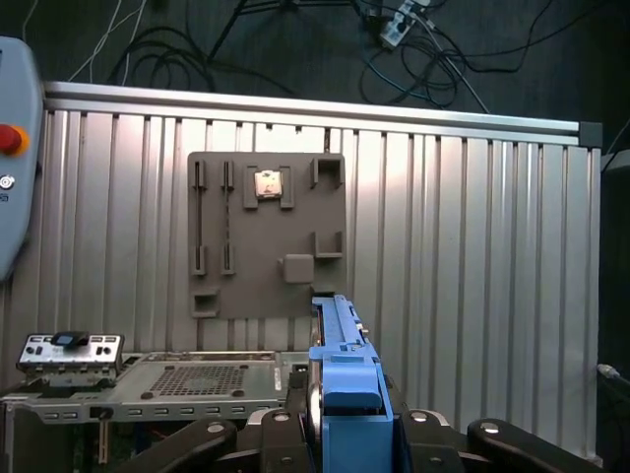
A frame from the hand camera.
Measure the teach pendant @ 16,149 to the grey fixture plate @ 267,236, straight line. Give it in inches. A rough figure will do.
around 12 inches
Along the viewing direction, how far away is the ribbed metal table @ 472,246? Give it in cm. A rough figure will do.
around 56 centimeters
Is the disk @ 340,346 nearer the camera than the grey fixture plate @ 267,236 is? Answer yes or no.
yes
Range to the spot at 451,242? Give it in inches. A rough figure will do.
around 22 inches
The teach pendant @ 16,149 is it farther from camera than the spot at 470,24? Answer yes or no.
no
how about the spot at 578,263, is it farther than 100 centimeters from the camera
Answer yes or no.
no
